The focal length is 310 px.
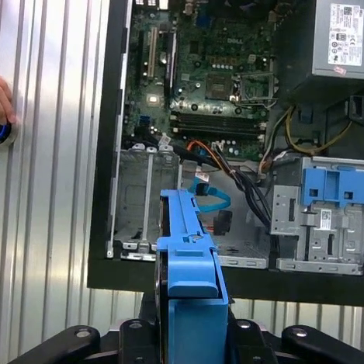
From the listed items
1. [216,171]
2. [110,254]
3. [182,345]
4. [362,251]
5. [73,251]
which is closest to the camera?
[182,345]

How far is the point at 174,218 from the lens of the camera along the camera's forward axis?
0.166 m

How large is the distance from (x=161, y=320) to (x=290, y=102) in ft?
1.533

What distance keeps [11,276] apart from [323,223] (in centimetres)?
50.2

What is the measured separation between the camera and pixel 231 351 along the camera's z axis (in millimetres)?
106

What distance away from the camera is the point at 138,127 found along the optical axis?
0.494 m

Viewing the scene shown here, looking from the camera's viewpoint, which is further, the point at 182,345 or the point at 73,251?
the point at 73,251

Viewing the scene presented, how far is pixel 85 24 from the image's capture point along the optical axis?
1.776 ft

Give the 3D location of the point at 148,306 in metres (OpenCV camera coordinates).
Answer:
(-0.014, 0.054, 0.131)

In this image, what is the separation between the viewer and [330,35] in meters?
0.399

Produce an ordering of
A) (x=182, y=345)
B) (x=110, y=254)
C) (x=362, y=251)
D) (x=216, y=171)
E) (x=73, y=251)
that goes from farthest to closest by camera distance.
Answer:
1. (x=73, y=251)
2. (x=216, y=171)
3. (x=362, y=251)
4. (x=110, y=254)
5. (x=182, y=345)

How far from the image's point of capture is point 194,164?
1.574 ft

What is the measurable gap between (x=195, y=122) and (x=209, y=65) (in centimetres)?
10.3

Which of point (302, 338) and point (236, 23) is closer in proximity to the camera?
point (302, 338)

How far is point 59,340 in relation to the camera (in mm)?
100

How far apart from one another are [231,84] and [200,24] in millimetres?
116

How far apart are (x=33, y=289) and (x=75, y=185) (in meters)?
0.195

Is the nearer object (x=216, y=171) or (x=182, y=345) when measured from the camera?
(x=182, y=345)

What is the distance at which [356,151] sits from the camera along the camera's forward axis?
433 millimetres

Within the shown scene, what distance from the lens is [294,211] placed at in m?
0.383

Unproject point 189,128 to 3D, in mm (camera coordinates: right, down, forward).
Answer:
(11, -88, 510)

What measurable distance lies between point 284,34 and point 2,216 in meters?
0.562

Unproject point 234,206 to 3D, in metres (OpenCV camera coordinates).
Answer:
(0.088, 0.042, 0.530)
